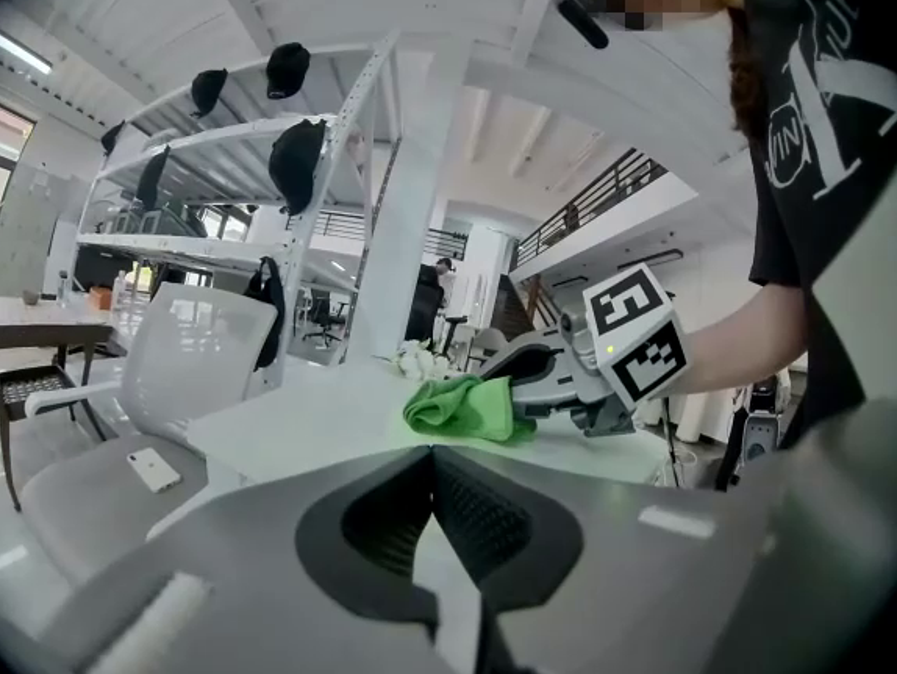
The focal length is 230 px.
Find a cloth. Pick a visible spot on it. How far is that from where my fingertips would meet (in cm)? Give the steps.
Where the fingertips would meet: pixel (446, 439), depth ≈ 11.0 cm
Cloth: pixel (468, 408), depth ≈ 21.6 cm
Forward = object depth − fingertip depth = 21.6 − 11.0 = 10.6 cm
Right of the fingertips ≈ 2.8 cm
Down from the fingertips ≈ 2.0 cm
Straight-line distance = √(forward² + right² + down²) = √(10.6² + 2.8² + 2.0²) = 11.1 cm
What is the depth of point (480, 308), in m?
3.196
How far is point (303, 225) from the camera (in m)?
0.518
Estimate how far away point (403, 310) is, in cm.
97.3
